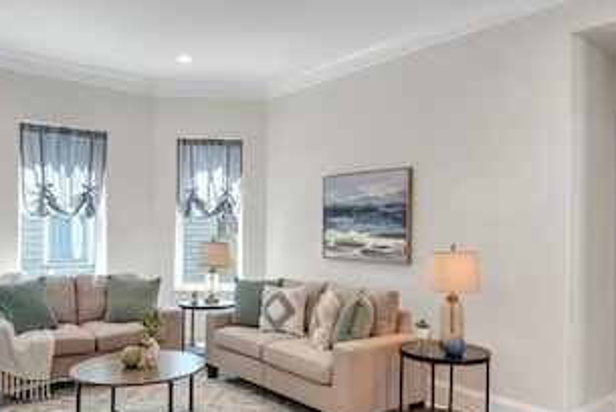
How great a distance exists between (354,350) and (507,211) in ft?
4.61

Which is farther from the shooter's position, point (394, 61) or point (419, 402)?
point (394, 61)

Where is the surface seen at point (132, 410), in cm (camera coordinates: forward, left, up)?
(392, 125, -146)

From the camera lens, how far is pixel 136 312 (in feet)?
16.4

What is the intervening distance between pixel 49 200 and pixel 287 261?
7.86ft

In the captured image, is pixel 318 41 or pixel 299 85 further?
pixel 299 85

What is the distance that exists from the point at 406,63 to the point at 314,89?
124 centimetres

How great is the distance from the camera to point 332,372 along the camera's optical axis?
3545 millimetres

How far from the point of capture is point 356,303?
12.4 feet

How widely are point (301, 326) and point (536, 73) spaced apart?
248cm

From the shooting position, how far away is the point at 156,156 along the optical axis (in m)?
6.02

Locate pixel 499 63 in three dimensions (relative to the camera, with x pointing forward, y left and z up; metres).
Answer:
(3.85, -1.31, 0.97)

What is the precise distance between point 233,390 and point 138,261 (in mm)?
2064

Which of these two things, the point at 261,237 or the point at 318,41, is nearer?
the point at 318,41

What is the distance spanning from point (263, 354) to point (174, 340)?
4.00ft

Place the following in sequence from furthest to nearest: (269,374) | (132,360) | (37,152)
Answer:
(37,152) > (269,374) > (132,360)

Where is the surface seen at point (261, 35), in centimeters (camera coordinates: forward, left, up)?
(459, 38, 138)

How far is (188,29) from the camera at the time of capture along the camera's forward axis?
4.44 meters

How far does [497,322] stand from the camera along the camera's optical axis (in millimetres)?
3800

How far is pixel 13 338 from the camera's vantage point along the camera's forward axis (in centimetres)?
410

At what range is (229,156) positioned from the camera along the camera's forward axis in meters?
6.12

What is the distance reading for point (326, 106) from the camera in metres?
5.37

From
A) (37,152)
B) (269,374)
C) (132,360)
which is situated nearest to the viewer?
(132,360)
